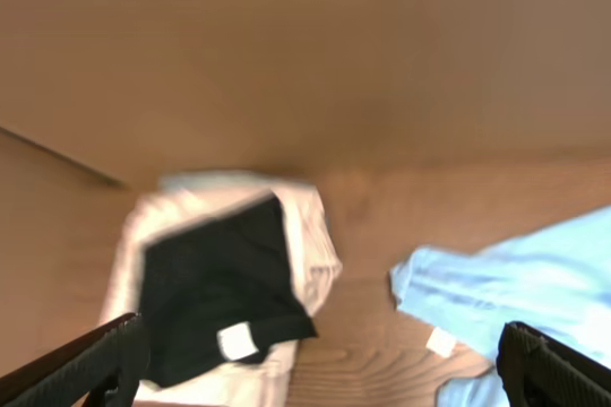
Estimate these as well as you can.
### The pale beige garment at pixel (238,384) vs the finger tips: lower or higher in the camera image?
Lower

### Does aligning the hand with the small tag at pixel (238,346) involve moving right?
No

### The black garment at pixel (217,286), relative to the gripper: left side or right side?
left

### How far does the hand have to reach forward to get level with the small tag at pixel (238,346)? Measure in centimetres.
19.9

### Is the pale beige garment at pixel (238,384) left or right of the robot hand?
left

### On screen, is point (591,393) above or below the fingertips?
Below

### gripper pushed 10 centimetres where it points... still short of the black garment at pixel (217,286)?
Yes

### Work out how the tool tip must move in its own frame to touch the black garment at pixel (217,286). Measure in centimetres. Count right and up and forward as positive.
-11.6, -18.1, 24.4

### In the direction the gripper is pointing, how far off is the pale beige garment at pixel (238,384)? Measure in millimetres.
195

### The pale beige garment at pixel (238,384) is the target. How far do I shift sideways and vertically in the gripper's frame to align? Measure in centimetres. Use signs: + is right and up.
-9.4, -27.4

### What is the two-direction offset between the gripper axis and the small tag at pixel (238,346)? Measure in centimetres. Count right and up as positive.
-8.9, -22.1

